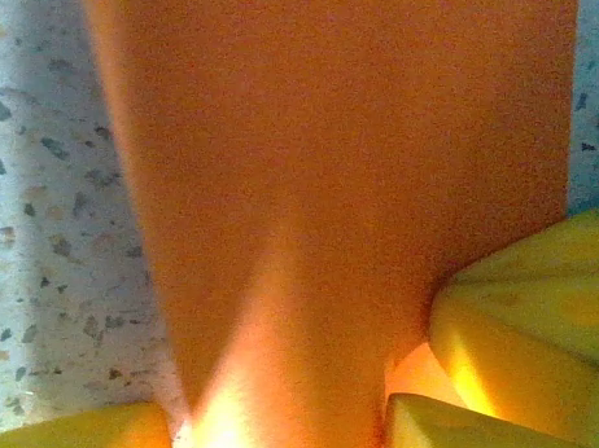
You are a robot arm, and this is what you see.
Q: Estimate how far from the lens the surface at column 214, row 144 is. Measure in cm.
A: 7.5
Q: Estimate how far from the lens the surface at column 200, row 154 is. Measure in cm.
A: 7.5
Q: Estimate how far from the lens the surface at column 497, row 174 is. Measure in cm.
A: 10.0
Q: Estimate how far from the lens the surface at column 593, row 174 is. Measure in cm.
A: 11.2
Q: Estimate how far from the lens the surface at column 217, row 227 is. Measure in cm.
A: 7.9
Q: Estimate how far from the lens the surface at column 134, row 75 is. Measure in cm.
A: 6.9
